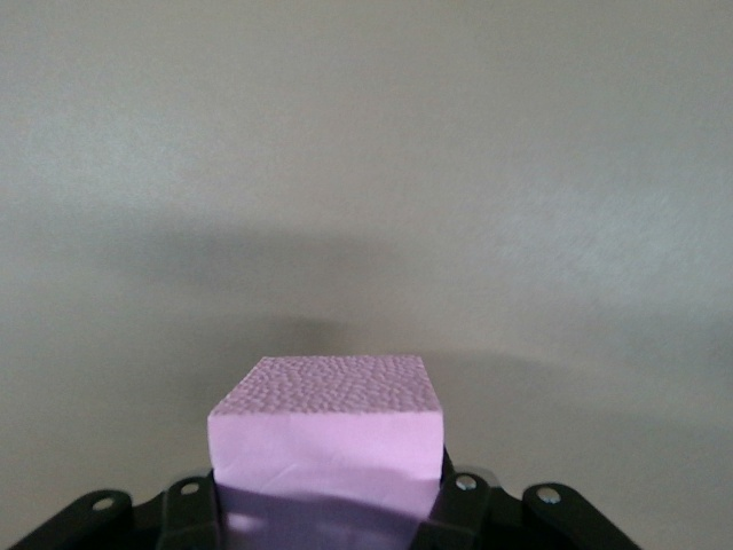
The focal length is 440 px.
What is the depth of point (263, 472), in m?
0.110
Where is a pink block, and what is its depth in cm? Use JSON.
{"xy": [326, 444], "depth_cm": 10.8}
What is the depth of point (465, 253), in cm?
23.6
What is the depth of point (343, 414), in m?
0.108
